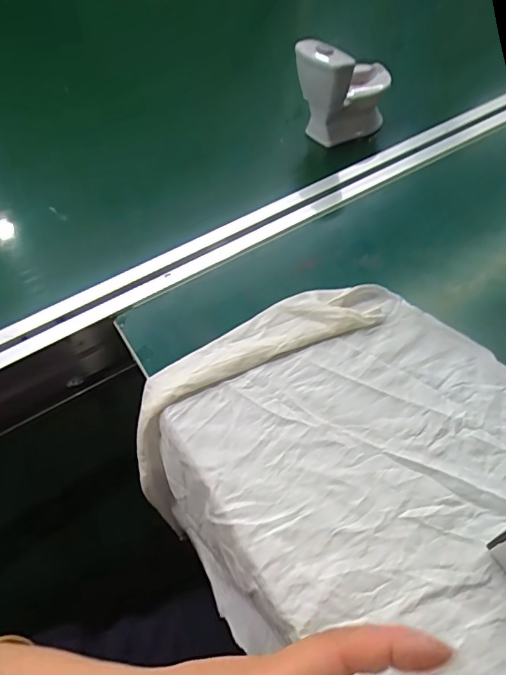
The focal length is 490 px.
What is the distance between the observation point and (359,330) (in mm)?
382

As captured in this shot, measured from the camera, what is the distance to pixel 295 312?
1.266 ft

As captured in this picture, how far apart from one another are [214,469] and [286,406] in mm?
67

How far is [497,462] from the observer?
0.317 metres

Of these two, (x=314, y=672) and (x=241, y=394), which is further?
(x=241, y=394)

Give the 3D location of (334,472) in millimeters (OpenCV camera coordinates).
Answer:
(54, 89, 320)

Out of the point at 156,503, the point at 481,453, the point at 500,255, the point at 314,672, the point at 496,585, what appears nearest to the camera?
the point at 314,672

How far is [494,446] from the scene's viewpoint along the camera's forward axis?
323mm

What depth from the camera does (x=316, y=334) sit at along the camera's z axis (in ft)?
1.241

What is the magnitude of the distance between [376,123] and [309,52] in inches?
4.63

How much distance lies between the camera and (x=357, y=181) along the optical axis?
496mm

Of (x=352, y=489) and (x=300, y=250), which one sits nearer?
(x=352, y=489)

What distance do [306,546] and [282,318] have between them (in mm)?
169

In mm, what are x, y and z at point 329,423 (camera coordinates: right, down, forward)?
(54, 60, 341)

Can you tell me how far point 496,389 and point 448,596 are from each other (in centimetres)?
14.6

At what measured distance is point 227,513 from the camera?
31.0cm

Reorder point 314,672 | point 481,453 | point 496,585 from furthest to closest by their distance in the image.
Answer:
point 481,453 → point 496,585 → point 314,672

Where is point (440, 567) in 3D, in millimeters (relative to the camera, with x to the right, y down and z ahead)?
(109, 134, 283)

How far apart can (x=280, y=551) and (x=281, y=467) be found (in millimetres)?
53

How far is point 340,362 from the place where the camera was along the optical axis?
1.214 ft

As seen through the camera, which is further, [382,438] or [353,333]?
[353,333]

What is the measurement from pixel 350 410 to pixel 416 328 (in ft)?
0.300

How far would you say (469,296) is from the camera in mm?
1632
